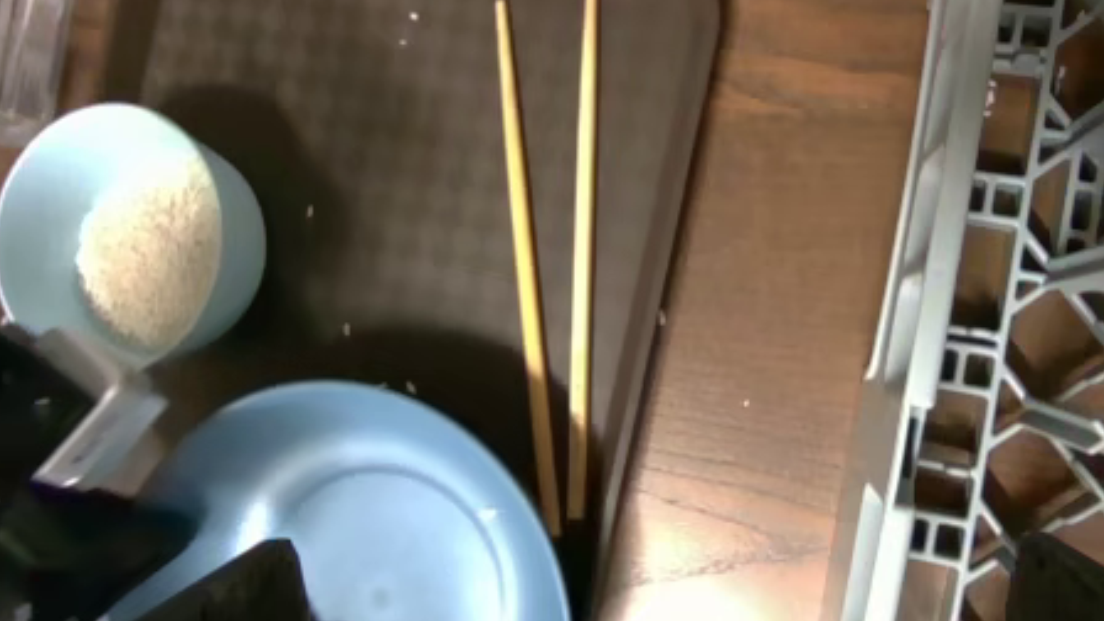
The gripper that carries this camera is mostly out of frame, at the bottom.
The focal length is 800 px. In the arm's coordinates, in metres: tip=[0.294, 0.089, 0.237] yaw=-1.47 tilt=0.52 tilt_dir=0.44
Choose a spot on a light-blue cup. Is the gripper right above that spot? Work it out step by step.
Light-blue cup: at (109, 141)
Where the gripper would land: (774, 431)
Offset right in the picture ~ -0.303 m
Offset up in the picture ~ 0.129 m
Picture right, in the arm's axes = (cos(yaw), sin(yaw)) = (cos(-1.47), sin(-1.47)) = (0.101, -0.995)
Picture up, in the arm's axes = (-sin(yaw), cos(yaw)) = (0.995, 0.101)
Move = offset right * picture right + offset up * picture up = -0.303 * (0.101, -0.995) + 0.129 * (0.995, 0.101) = (0.098, 0.315) m
Target = tip + move = (0.294, 0.089) + (0.098, 0.315) = (0.392, 0.404) m
Distance to move = sqrt(0.098**2 + 0.315**2) = 0.330 m
Lined up (within 0.02 m)? 0.330 >= 0.02, so no
